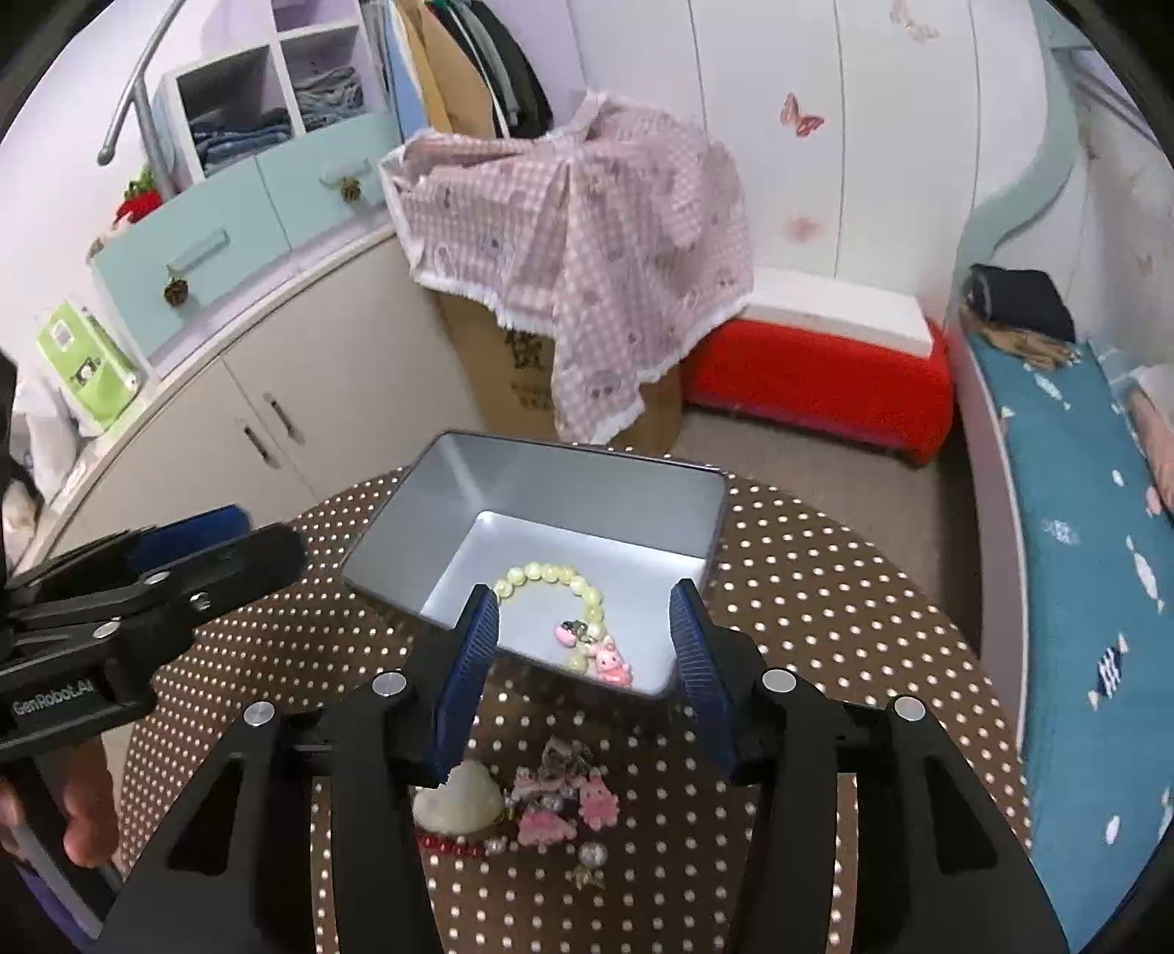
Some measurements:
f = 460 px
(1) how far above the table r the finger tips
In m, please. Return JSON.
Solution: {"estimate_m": 0.080}
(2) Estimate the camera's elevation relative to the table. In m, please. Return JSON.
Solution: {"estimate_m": 0.199}
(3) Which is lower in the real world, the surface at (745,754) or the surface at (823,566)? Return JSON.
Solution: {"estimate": "surface at (823,566)"}
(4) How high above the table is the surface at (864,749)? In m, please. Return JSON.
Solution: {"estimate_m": 0.117}
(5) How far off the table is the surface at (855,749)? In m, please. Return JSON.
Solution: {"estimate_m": 0.117}
